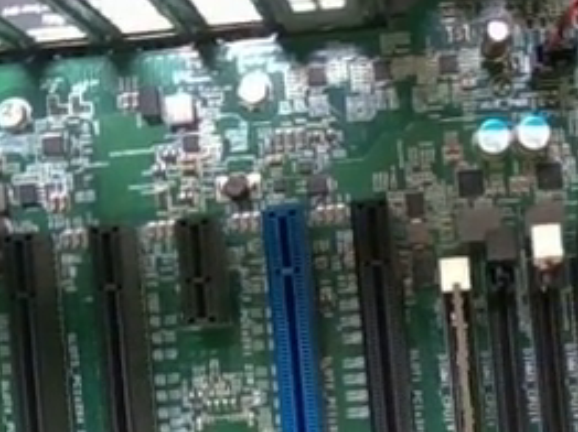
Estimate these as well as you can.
Input: depth from camera for the thin strip at [466, 417]
Use a full sentence.
Output: Relative to the camera, the thin strip at [466, 417] sits at a depth of 18.8 cm.
Input: How far off is the spot at [320, 82] from whoever took this picture? Use a full sentence.
Output: The estimated depth of the spot at [320, 82] from the camera is 21.4 cm.
Input: From the camera, how far is the spot at [159, 294]? Use a full sentence.
Output: Measured from the camera, the spot at [159, 294] is 21.6 cm away.
Input: Compute the depth of the spot at [118, 360] in camera coordinates. Use a full sentence.
Output: In this image, the depth of the spot at [118, 360] is roughly 20.8 cm.
